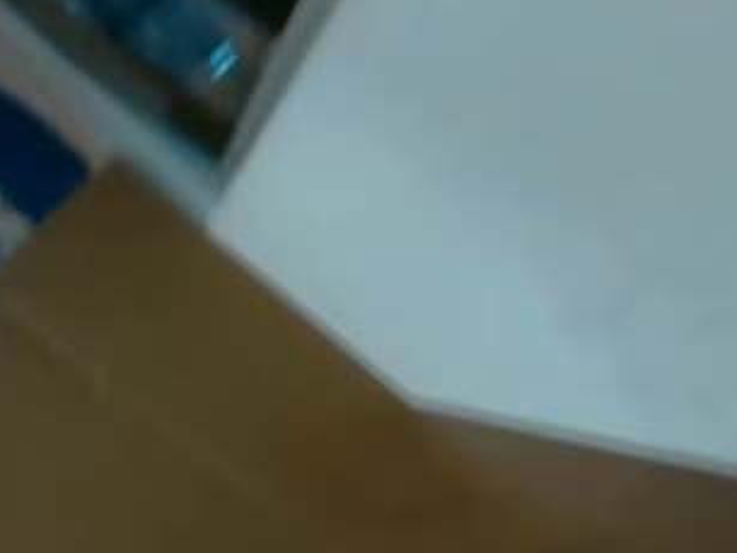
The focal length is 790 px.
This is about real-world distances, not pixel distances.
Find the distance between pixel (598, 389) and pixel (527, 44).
Roughly 11.1 inches in a straight line.
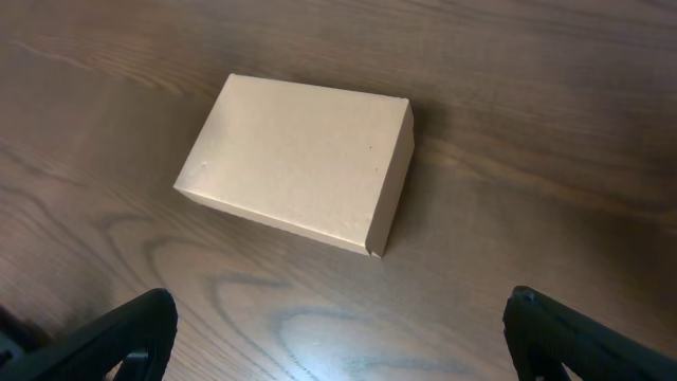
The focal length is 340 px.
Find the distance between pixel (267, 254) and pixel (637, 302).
Roughly 14.0 inches in a straight line.
